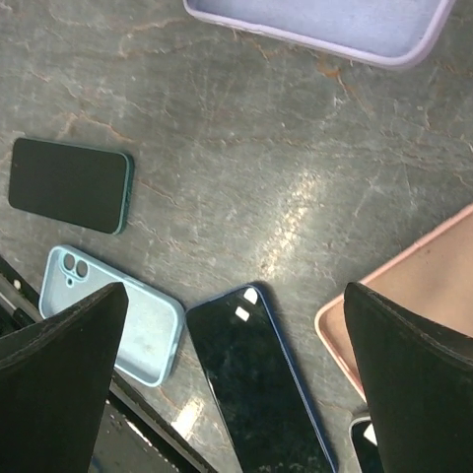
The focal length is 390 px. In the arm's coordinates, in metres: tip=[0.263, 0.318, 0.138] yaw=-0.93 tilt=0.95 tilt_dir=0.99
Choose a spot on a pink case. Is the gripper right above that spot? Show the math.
Pink case: at (465, 275)
Spot straight below the gripper: (315, 268)
Error right in the picture ≈ 0.090 m
Error up in the picture ≈ -0.002 m
Picture right, in the arm's axes = (cos(yaw), sin(yaw)) = (cos(-0.93), sin(-0.93)) = (0.598, -0.802)
Picture up, in the arm's axes = (-sin(yaw), cos(yaw)) = (0.802, 0.598)
Move = error right × picture right + error up × picture up = 0.090 × (0.598, -0.802) + (-0.002) × (0.802, 0.598) = (0.052, -0.073) m
Target = tip + move = (0.263, 0.318) + (0.052, -0.073) = (0.315, 0.245) m
Distance to move = √(0.052² + (-0.073)²) = 0.090 m
Lined up (within 0.02 m)? 0.090 ≥ 0.02, so no
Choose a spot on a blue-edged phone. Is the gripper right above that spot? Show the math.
Blue-edged phone: at (273, 424)
Spot straight below the gripper: (315, 268)
Error right in the picture ≈ -0.029 m
Error up in the picture ≈ -0.111 m
Picture right, in the arm's axes = (cos(yaw), sin(yaw)) = (cos(-0.93), sin(-0.93)) = (0.598, -0.802)
Picture up, in the arm's axes = (-sin(yaw), cos(yaw)) = (0.802, 0.598)
Move = error right × picture right + error up × picture up = -0.029 × (0.598, -0.802) + (-0.111) × (0.802, 0.598) = (-0.106, -0.043) m
Target = tip + move = (0.263, 0.318) + (-0.106, -0.043) = (0.157, 0.275) m
Distance to move = √((-0.106)² + (-0.043)²) = 0.114 m
Lined up (within 0.02 m)? 0.114 ≥ 0.02, so no
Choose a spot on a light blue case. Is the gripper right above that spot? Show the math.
Light blue case: at (155, 320)
Spot straight below the gripper: (315, 268)
Error right in the picture ≈ -0.133 m
Error up in the picture ≈ -0.047 m
Picture right, in the arm's axes = (cos(yaw), sin(yaw)) = (cos(-0.93), sin(-0.93)) = (0.598, -0.802)
Picture up, in the arm's axes = (-sin(yaw), cos(yaw)) = (0.802, 0.598)
Move = error right × picture right + error up × picture up = -0.133 × (0.598, -0.802) + (-0.047) × (0.802, 0.598) = (-0.117, 0.079) m
Target = tip + move = (0.263, 0.318) + (-0.117, 0.079) = (0.146, 0.397) m
Distance to move = √((-0.117)² + 0.079²) = 0.141 m
Lined up (within 0.02 m)? 0.141 ≥ 0.02, so no
